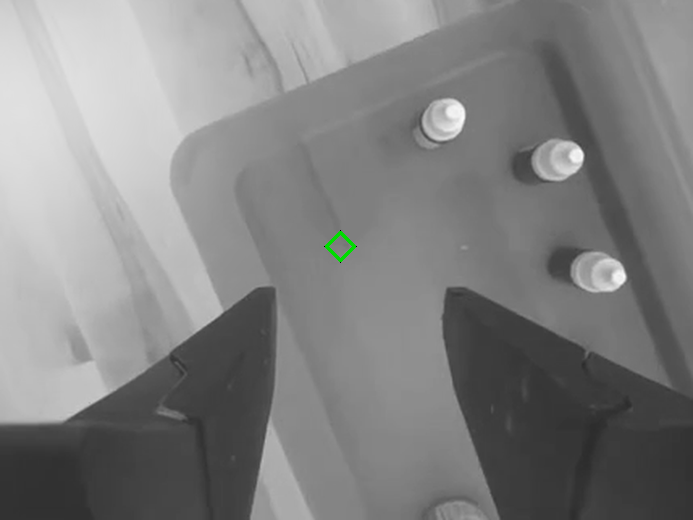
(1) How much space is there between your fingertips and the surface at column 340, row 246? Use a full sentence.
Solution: The separation between the fingertips and the surface at column 340, row 246 measures 16 centimetres.
